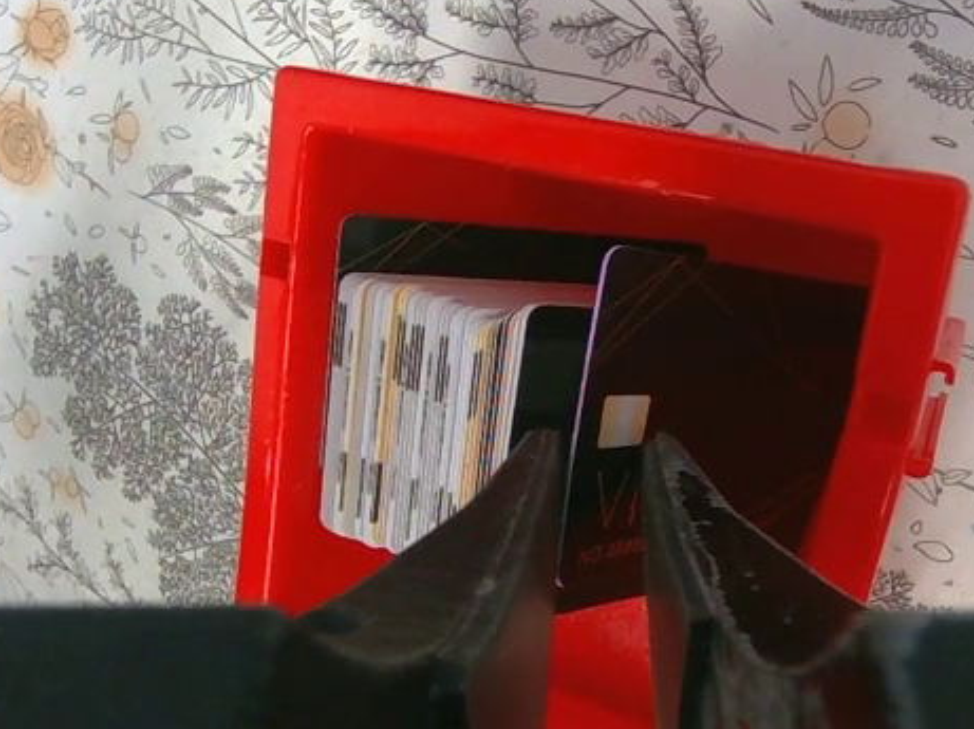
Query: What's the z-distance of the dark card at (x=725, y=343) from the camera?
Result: roughly 6.1 inches
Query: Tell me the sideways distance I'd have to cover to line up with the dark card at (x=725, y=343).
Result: right 0.8 inches
